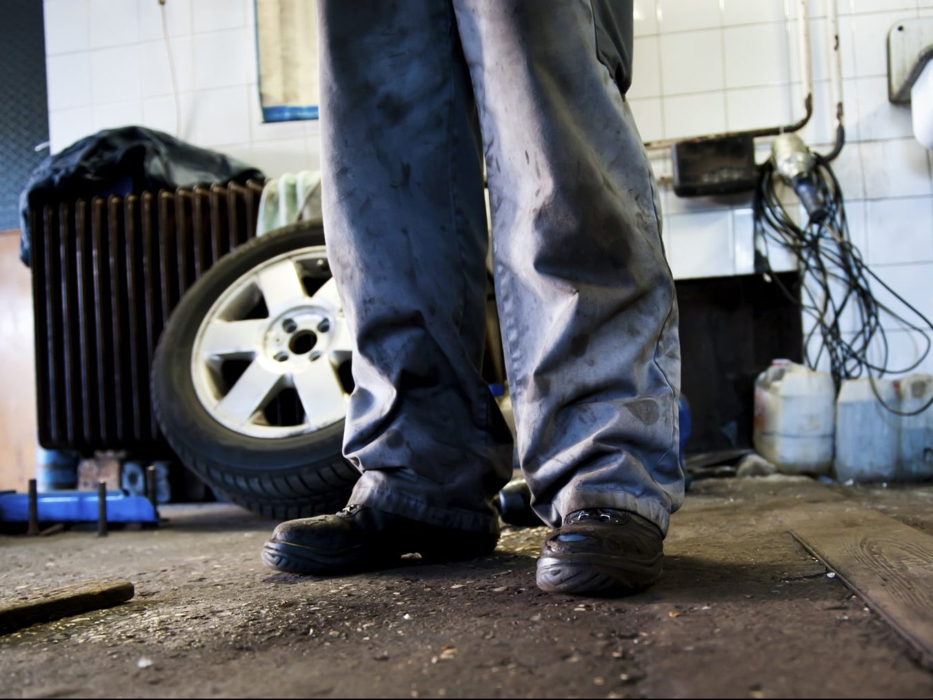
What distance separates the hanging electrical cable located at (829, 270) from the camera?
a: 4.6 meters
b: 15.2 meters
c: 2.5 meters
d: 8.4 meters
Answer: c: 2.5 meters
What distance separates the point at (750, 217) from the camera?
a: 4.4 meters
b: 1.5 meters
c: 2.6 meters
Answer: c: 2.6 meters
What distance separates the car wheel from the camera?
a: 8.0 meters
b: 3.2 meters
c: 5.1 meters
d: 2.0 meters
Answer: d: 2.0 meters
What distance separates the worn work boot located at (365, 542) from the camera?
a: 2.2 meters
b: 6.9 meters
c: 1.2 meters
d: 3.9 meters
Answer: c: 1.2 meters
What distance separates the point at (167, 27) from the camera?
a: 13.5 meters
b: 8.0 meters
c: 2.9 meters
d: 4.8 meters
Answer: c: 2.9 meters
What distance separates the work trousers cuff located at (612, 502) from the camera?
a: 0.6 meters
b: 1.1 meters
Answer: b: 1.1 meters
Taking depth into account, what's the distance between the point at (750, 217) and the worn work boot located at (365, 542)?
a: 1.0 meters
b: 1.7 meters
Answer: b: 1.7 meters
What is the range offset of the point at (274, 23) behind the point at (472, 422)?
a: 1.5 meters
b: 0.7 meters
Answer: a: 1.5 meters
